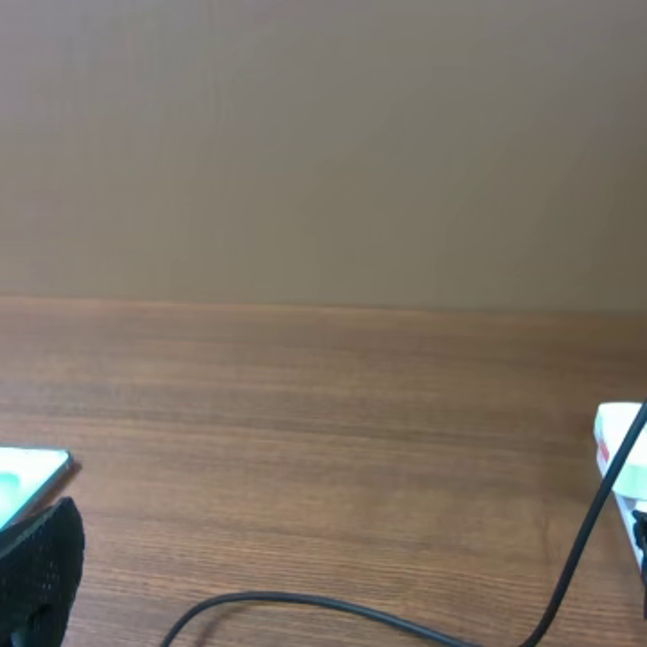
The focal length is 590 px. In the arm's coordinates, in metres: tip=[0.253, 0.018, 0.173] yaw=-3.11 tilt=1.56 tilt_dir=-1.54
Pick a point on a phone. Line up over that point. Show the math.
Phone: at (13, 475)
Spot straight below the gripper: below the picture
Error right in the picture ~ -0.238 m
Error up in the picture ~ 0.236 m
Picture right, in the arm's axes = (cos(yaw), sin(yaw)) = (cos(-3.11), sin(-3.11)) = (-1.000, -0.032)
Picture up, in the arm's axes = (-sin(yaw), cos(yaw)) = (0.032, -1.000)
Move = error right * picture right + error up * picture up = -0.238 * (-1.000, -0.032) + 0.236 * (0.032, -1.000) = (0.246, -0.228) m
Goal = tip + move = (0.253, 0.018) + (0.246, -0.228) = (0.499, -0.210) m
Distance to move = sqrt(0.246**2 + (-0.228)**2) = 0.335 m
Lined up already (within 0.02 m)? 0.335 >= 0.02, so no
